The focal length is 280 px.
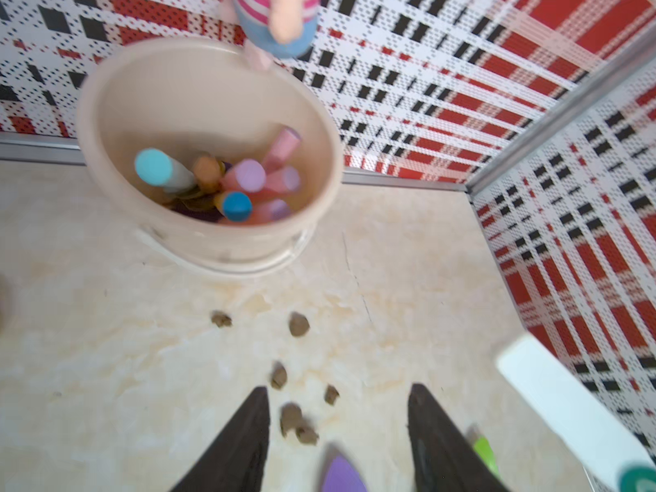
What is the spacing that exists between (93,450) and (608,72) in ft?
2.804

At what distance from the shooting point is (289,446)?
12.82 inches

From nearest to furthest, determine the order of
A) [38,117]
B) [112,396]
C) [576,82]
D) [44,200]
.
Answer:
[112,396]
[44,200]
[38,117]
[576,82]

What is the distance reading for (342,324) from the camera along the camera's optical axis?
0.411m

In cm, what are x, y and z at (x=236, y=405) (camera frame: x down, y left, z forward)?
(17.2, 10.5, 32.4)

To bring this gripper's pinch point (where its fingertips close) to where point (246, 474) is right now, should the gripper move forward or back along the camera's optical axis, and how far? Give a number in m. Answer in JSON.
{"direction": "back", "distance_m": 0.018}

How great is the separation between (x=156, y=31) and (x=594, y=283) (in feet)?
2.534

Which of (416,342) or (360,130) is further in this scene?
(360,130)

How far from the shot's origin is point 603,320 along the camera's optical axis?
1.609 feet

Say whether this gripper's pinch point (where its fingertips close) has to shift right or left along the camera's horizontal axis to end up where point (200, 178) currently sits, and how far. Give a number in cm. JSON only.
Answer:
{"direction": "left", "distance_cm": 11.1}

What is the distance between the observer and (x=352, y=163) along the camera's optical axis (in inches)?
22.71

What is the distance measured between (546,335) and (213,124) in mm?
726

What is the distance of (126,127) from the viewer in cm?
25.0

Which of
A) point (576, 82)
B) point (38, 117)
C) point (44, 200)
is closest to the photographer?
point (44, 200)

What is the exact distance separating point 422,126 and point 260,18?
0.388 m

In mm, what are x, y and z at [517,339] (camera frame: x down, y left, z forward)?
(61, -131, 188)

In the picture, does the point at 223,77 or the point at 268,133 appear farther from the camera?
the point at 268,133

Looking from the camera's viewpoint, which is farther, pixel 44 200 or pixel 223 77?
pixel 44 200

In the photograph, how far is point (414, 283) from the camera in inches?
19.32

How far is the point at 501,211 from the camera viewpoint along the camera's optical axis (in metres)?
0.663

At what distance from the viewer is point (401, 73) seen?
16.49 inches

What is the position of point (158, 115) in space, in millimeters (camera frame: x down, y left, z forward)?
(-125, 172, 287)

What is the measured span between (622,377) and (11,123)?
1002 millimetres

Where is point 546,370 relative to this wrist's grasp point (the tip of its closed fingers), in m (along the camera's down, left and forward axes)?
(0.026, -0.140, 0.081)

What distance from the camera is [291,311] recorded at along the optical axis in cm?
39.0

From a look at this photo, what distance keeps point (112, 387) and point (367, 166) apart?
20.44 inches

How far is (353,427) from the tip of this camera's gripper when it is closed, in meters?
0.314
